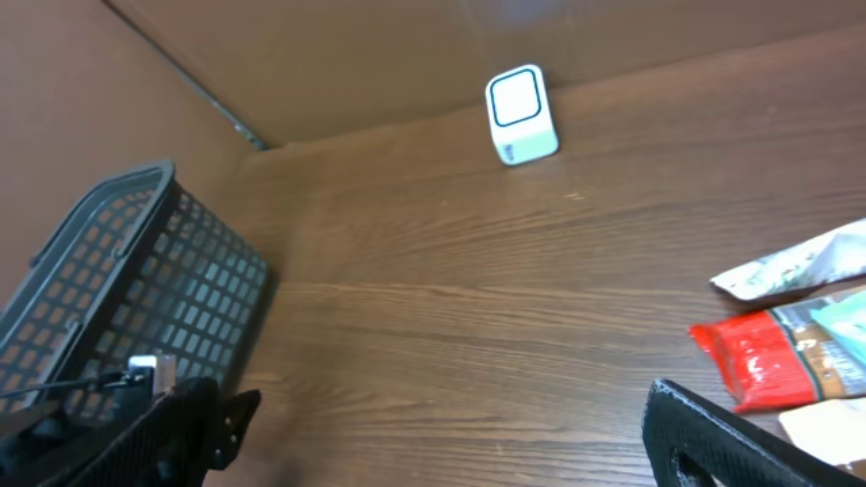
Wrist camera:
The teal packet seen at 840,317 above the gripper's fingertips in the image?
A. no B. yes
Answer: B.
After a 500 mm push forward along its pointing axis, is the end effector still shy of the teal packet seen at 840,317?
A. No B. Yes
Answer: A.
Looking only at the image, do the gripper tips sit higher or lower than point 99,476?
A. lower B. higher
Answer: B.
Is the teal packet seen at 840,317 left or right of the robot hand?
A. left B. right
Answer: B.
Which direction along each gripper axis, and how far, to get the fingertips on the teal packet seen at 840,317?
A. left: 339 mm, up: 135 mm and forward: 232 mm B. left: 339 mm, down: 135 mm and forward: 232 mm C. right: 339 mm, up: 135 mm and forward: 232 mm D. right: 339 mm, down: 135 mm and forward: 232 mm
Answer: D.
